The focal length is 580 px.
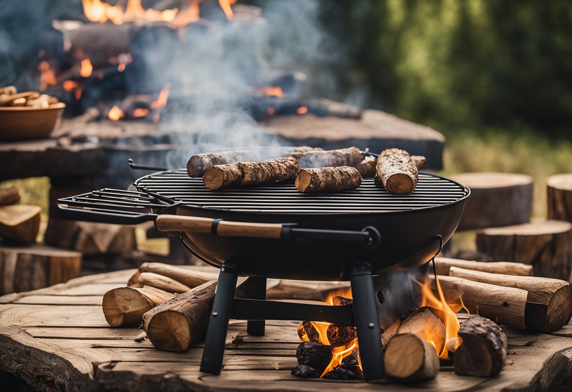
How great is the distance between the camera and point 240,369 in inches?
86.4

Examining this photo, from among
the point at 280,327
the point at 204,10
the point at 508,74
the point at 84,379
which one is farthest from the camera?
the point at 508,74

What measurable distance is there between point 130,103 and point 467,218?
291 centimetres

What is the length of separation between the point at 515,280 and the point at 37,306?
7.74 feet

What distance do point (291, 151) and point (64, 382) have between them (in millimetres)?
1607

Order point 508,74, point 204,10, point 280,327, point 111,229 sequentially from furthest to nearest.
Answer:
point 508,74 > point 204,10 > point 111,229 > point 280,327

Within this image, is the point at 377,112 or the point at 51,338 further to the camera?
the point at 377,112

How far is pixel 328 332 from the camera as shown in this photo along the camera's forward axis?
8.25 feet

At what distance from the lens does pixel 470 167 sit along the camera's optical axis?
768 cm

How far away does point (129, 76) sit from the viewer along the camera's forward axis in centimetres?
516

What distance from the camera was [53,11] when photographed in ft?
22.6

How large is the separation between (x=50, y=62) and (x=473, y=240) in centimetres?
458

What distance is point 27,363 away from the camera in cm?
235

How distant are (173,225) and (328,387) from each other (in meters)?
0.78

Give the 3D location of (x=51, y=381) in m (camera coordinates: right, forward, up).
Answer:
(-0.91, 2.27, -0.72)

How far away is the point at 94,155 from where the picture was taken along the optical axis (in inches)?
167

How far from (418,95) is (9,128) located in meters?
7.00

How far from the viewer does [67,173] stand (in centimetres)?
417

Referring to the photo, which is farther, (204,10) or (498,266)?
(204,10)

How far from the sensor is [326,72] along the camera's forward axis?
994 centimetres

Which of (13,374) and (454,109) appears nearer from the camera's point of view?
(13,374)

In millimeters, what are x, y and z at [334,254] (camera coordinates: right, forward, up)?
(177, 2139, -215)

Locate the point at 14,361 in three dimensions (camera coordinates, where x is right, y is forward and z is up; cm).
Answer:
(-111, 238, -68)
